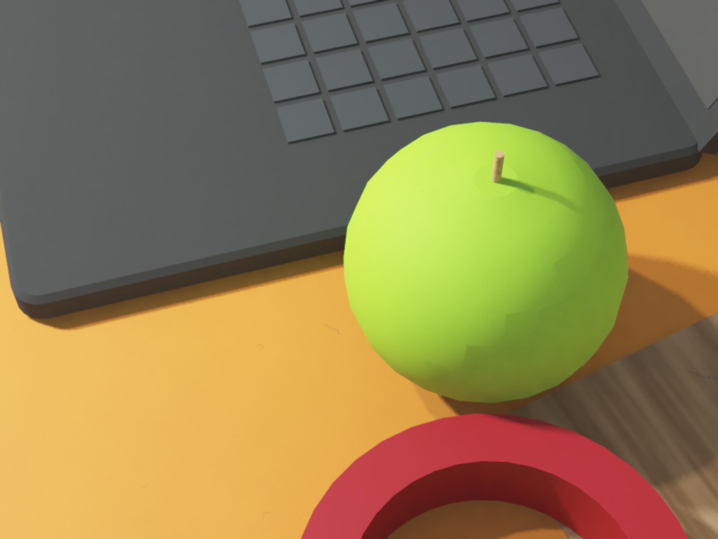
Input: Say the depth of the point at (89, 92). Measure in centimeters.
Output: 44.0 centimeters
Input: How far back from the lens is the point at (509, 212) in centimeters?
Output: 33.1 centimeters
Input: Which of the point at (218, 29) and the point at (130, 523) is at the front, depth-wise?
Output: the point at (130, 523)
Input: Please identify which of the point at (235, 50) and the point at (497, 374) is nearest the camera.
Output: the point at (497, 374)
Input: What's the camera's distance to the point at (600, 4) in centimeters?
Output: 46.6 centimeters
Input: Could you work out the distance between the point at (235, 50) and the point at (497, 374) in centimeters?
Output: 17.4 centimeters
